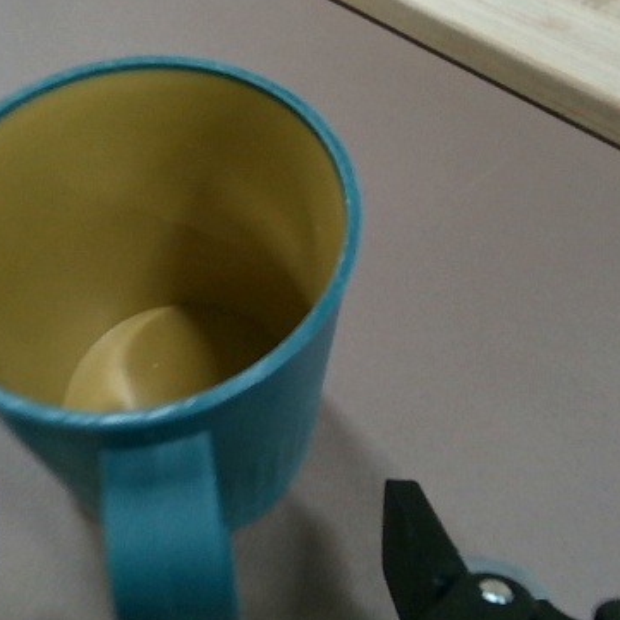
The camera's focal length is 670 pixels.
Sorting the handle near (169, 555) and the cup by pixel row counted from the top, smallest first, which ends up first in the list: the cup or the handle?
the cup
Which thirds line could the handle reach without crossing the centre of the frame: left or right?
left
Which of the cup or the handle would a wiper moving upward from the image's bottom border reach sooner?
the handle
